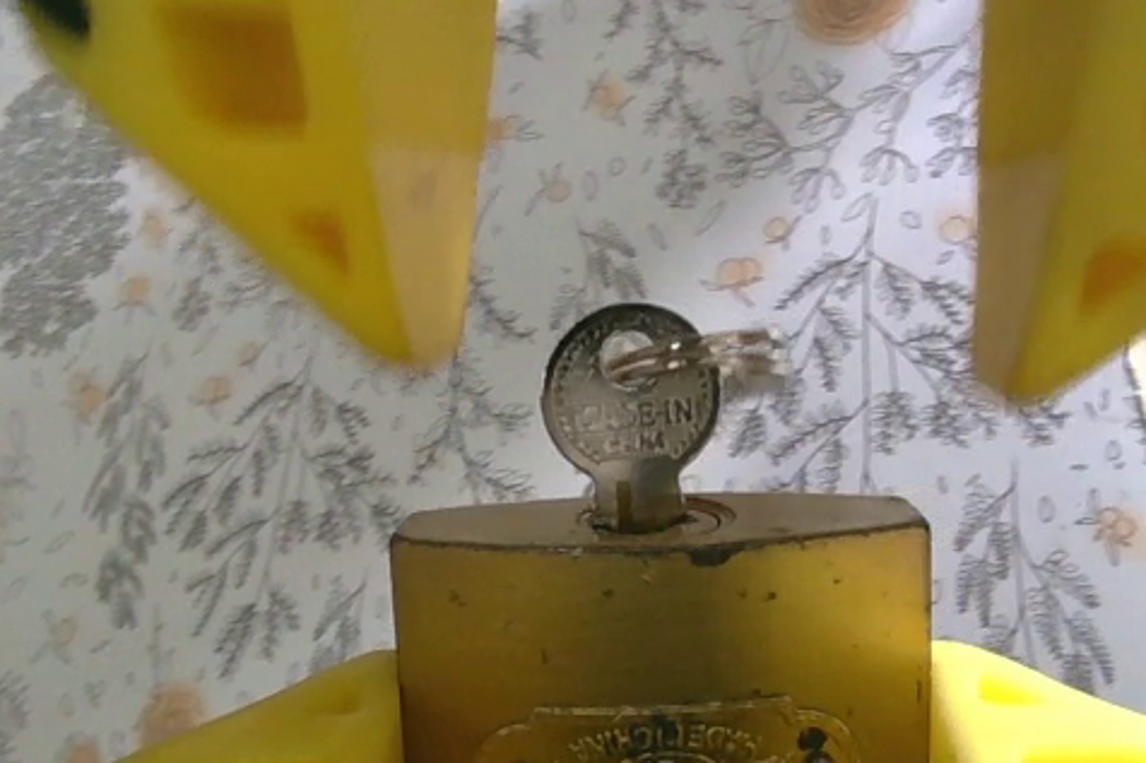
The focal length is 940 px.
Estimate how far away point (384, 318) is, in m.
0.078
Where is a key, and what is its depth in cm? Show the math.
Location: (631, 432)
Edges: (566, 456), (718, 372)
Size in the image = √((718 − 566)² + (456 − 372)²) = 174 px
Real size ≈ 1.5 cm
Depth = focal length × real size / size in the image = 940 × 1.5 / 174 = 8.1 cm
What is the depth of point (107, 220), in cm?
40.1
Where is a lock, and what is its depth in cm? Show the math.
Location: (668, 689)
Edges: (396, 620), (928, 620)
Size in the image = 928 − 396 = 532 px
Real size ≈ 4.6 cm
Depth = focal length × real size / size in the image = 940 × 4.6 / 532 = 8.1 cm
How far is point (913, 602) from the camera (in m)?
0.081
